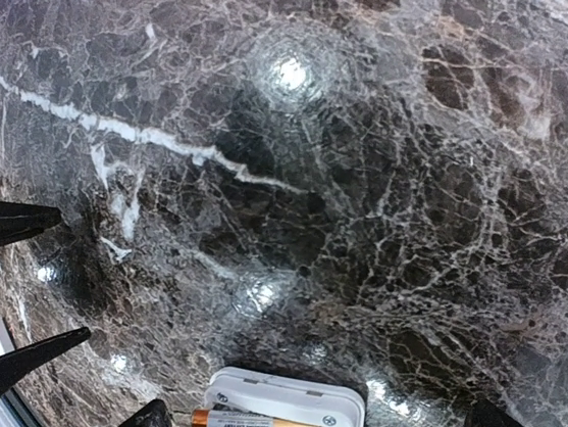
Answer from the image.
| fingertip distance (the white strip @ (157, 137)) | 4.3 in |
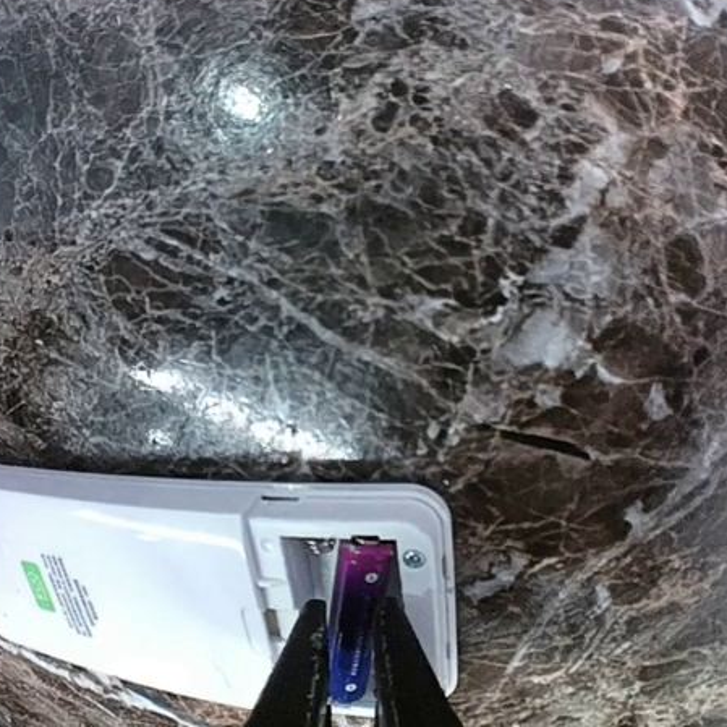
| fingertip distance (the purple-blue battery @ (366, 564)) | 0.5 in |
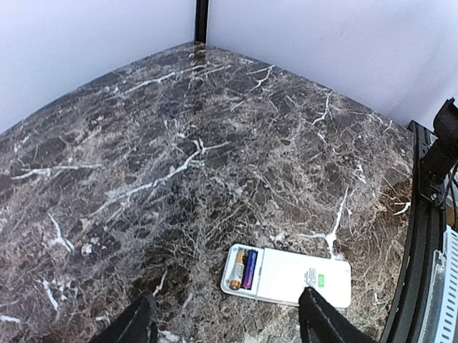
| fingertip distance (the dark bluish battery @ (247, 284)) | 5.6 in |
